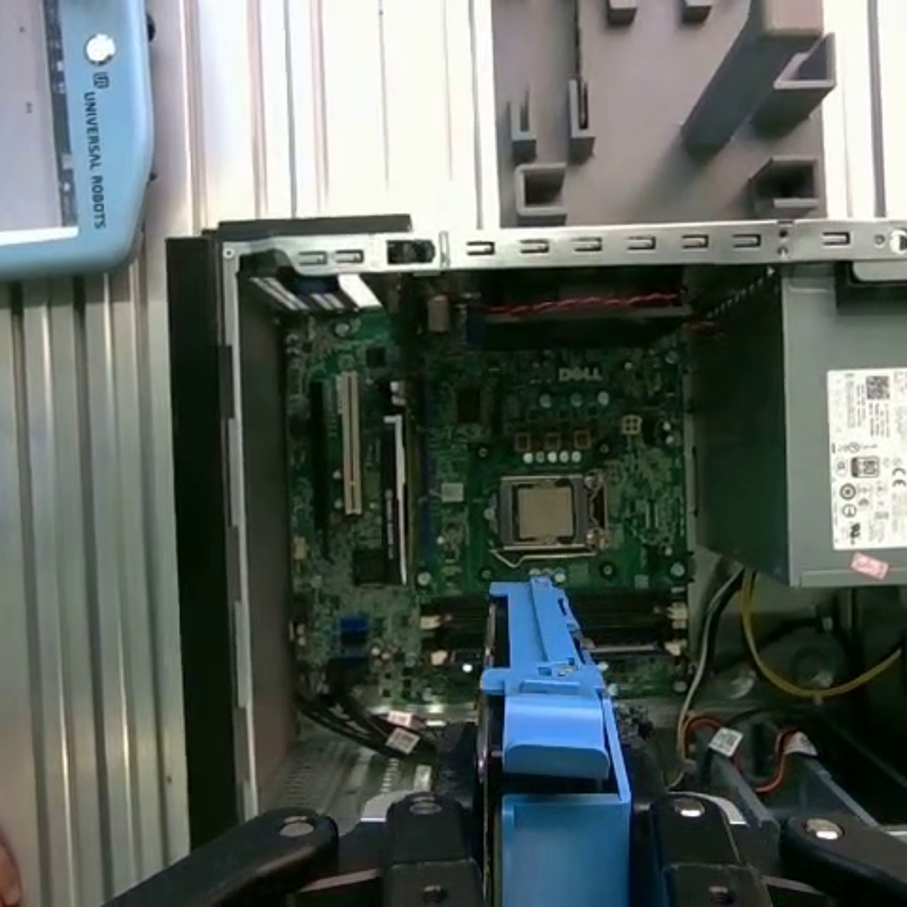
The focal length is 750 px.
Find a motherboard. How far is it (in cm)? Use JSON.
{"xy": [462, 463], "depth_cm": 45.9}
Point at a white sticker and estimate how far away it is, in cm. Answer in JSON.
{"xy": [877, 405], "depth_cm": 32.1}
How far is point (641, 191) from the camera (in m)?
0.469
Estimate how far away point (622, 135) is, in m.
0.467
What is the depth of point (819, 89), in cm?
43.4
